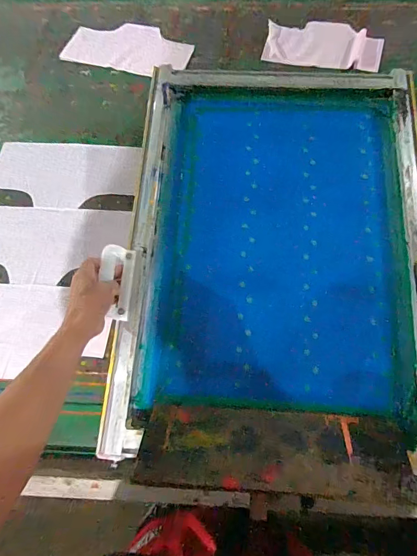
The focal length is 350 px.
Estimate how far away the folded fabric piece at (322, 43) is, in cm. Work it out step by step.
Opposite edges: (266, 40), (382, 49)
Actual size ≈ 29.3 cm
Size in the image = √((382 - 266)² + (49 - 40)²) = 116 px
Distance = focal length × actual size / size in the image = 350 × 29.3 / 116 = 88.4 cm
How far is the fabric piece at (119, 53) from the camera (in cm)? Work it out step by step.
Opposite edges: (72, 36), (190, 59)
Actual size ≈ 31.0 cm
Size in the image = √((190 - 72)² + (59 - 36)²) = 120 px
Distance = focal length × actual size / size in the image = 350 × 31.0 / 120 = 90.4 cm
